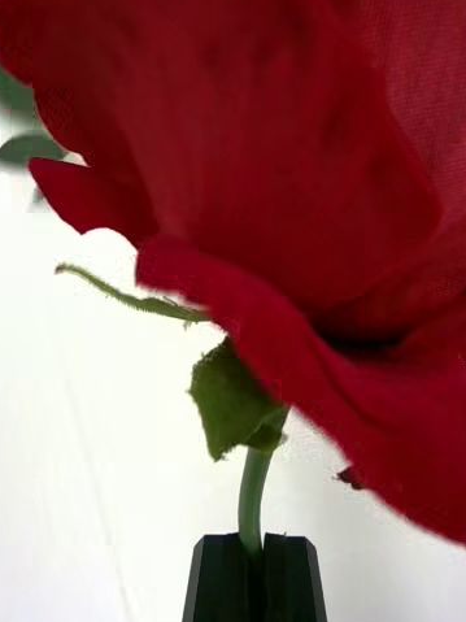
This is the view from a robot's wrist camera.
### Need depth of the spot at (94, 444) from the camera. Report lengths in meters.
0.35

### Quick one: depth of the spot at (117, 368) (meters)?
0.38

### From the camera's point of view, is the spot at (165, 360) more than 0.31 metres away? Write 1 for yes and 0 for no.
1

